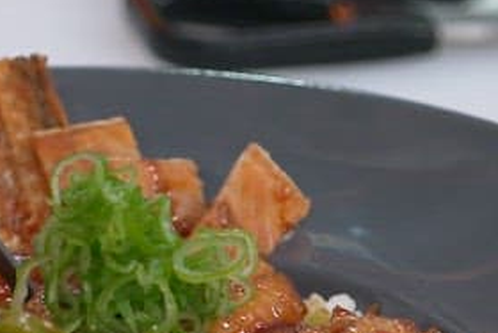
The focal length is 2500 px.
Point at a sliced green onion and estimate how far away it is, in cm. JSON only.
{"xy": [130, 260], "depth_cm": 59.5}
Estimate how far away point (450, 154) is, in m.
0.699
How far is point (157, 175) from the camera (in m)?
0.680
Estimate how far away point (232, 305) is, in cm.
60.1
